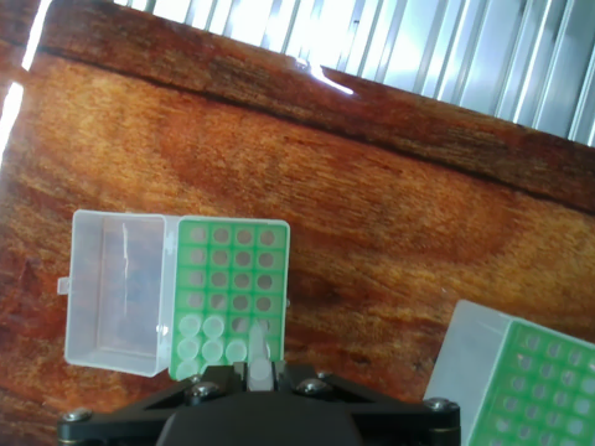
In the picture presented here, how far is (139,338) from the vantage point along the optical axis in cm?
49.1

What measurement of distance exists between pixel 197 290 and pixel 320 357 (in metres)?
0.196

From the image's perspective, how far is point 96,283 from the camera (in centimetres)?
48.3

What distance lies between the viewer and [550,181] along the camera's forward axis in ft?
1.902

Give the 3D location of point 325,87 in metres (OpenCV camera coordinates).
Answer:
(0.028, -0.136, 0.563)

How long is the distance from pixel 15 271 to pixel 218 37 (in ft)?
1.009

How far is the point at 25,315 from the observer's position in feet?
1.784

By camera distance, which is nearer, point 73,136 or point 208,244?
point 208,244

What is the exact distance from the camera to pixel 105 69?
1.795ft

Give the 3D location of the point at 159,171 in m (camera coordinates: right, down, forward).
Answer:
(-0.138, -0.051, 0.552)

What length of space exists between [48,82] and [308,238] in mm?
300

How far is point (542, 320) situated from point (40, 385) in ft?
1.657

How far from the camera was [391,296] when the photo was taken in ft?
1.869

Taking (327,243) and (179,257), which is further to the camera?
(327,243)

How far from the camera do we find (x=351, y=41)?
1.857 feet

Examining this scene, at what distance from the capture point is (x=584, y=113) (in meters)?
0.585

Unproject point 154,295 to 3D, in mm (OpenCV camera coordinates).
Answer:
(-129, 65, 498)

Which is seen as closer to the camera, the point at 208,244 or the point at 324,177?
the point at 208,244

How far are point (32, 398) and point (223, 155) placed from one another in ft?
1.003

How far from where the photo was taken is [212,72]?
21.84 inches

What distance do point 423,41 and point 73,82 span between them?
0.352m
